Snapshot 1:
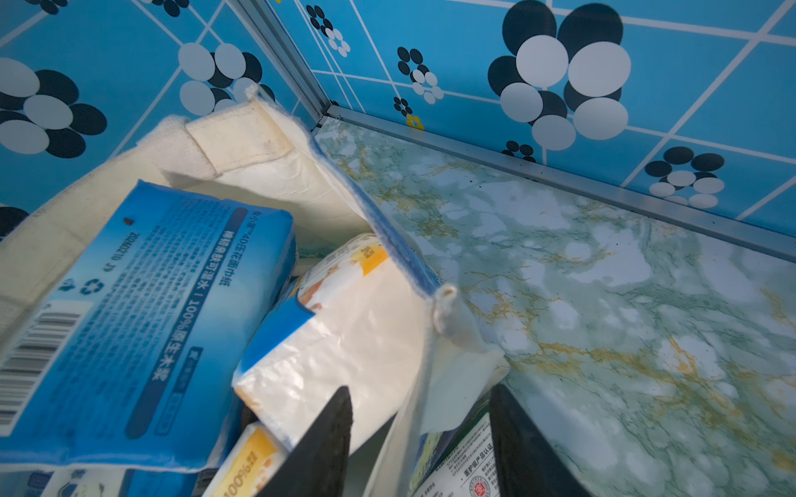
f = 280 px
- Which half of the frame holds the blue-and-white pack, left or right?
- left
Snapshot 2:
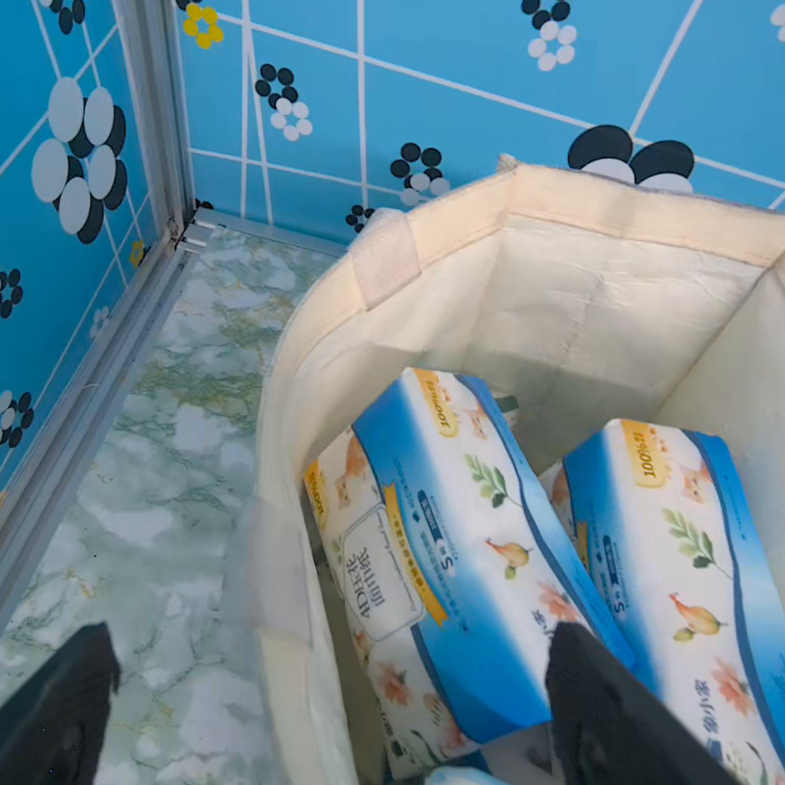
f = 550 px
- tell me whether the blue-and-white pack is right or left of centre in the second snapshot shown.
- right
